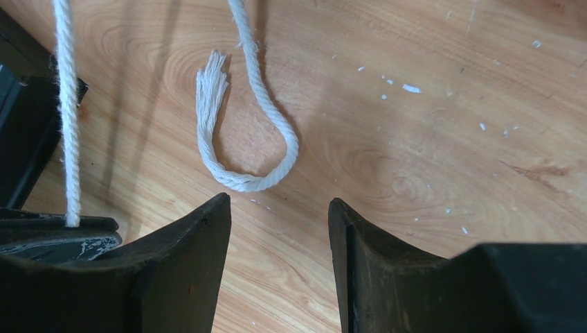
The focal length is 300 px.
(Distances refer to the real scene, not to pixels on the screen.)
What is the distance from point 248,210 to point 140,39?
11.6cm

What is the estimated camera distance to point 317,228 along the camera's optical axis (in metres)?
0.17

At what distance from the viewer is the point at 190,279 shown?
3.55 inches

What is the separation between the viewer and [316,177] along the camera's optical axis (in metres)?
0.17

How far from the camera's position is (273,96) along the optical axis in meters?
0.16

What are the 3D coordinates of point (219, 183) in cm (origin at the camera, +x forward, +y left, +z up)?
(17.8, 4.3, -1.1)

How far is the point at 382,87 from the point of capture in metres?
0.15

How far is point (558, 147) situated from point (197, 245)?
0.539ft

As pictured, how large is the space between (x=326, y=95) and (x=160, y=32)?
0.325 feet

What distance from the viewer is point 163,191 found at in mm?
187

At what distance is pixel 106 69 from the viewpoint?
17.6cm

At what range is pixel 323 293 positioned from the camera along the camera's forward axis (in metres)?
0.18

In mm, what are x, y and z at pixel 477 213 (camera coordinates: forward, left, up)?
(151, -96, -25)

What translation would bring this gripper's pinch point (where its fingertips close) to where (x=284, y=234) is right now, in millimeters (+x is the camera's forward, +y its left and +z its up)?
(27, -3, -23)

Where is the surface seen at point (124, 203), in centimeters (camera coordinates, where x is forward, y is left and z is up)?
(19.6, 11.0, -2.6)

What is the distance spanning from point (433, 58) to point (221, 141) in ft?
0.39

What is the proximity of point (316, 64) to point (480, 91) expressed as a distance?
7.9cm

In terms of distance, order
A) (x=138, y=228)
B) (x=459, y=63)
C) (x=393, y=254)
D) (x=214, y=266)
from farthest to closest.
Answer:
(x=138, y=228) → (x=459, y=63) → (x=214, y=266) → (x=393, y=254)

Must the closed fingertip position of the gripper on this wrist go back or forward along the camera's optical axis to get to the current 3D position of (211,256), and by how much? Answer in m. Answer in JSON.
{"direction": "back", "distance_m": 0.038}

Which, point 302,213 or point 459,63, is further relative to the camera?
point 302,213

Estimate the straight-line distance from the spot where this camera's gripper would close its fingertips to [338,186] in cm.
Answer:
3.6

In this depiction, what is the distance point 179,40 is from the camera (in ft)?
0.53

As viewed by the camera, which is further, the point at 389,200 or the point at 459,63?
the point at 389,200

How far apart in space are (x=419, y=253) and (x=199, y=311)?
0.07 metres

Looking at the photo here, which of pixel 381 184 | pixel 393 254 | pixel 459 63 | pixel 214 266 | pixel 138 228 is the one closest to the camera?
pixel 393 254

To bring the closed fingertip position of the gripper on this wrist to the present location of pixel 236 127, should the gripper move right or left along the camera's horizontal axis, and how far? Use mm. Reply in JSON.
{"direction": "left", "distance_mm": 25}

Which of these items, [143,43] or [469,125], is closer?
[469,125]
